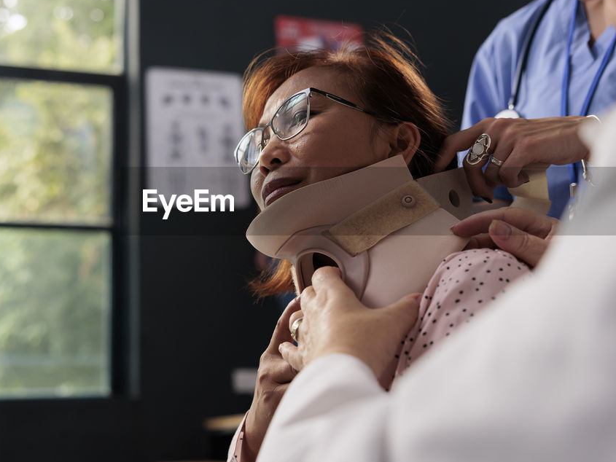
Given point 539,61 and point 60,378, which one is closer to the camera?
point 539,61

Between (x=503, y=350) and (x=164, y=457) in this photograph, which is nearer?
(x=503, y=350)

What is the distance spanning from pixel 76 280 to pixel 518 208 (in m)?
2.75

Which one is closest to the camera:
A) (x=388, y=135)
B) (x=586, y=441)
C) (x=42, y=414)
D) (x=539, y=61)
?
(x=586, y=441)

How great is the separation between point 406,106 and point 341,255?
33cm

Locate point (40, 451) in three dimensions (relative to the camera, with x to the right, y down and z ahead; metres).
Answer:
(-1.11, 0.91, 3.08)

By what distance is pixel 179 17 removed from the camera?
11.8ft

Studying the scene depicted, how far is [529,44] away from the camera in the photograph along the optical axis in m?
1.58

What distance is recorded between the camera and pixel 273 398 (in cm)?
97

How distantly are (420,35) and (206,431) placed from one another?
237 centimetres

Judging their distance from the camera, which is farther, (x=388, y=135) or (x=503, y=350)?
(x=388, y=135)

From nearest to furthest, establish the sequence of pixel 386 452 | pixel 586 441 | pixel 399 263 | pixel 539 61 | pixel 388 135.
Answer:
pixel 586 441 < pixel 386 452 < pixel 399 263 < pixel 388 135 < pixel 539 61

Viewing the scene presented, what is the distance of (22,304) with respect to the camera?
3293mm

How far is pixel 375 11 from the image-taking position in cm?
406

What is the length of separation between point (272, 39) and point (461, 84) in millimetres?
1127

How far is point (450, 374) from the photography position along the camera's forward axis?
0.44 metres

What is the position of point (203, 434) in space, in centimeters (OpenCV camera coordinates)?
(-46, 89, 330)

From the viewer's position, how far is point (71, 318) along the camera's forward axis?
337 cm

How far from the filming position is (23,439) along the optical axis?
10.1ft

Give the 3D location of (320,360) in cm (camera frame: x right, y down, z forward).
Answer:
(1, 10, 60)

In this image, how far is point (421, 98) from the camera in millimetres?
1273

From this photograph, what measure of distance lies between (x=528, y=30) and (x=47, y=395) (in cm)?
257

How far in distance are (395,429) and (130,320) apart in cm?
309
